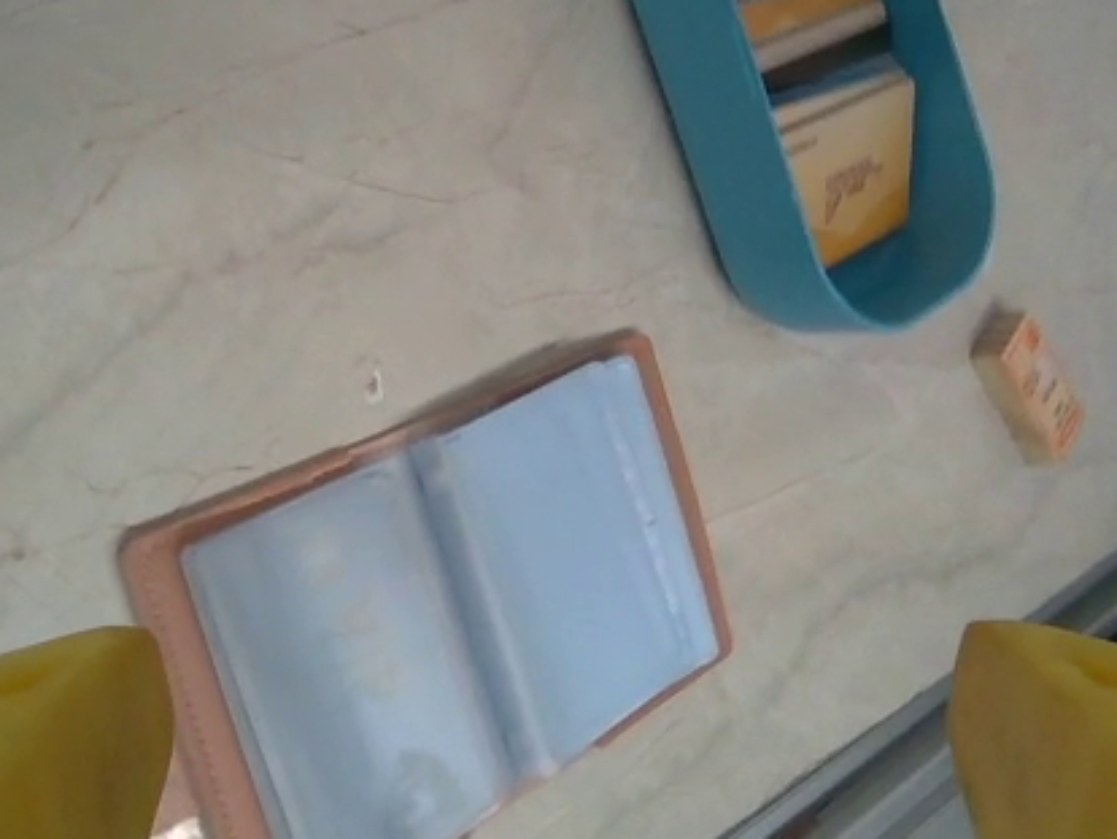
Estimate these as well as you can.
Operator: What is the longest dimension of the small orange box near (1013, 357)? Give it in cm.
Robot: In real life, the small orange box near (1013, 357) is about 6.6 cm long.
